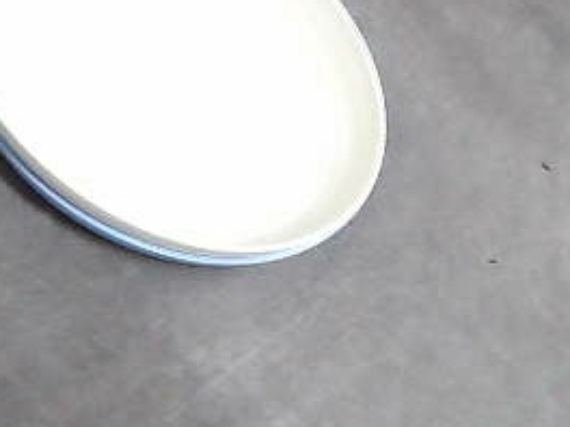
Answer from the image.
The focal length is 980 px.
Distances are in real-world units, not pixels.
Input: How far do you reckon pixel 417,54 is from pixel 106,182?
Output: approx. 21.6 centimetres
Input: depth of pixel 286,231
Output: approx. 43.2 centimetres
Input: Pixel 385,397 or pixel 456,171, farther from camera?
Output: pixel 456,171
Input: What's the camera depth reading for pixel 5,356?
Output: approx. 35.8 centimetres
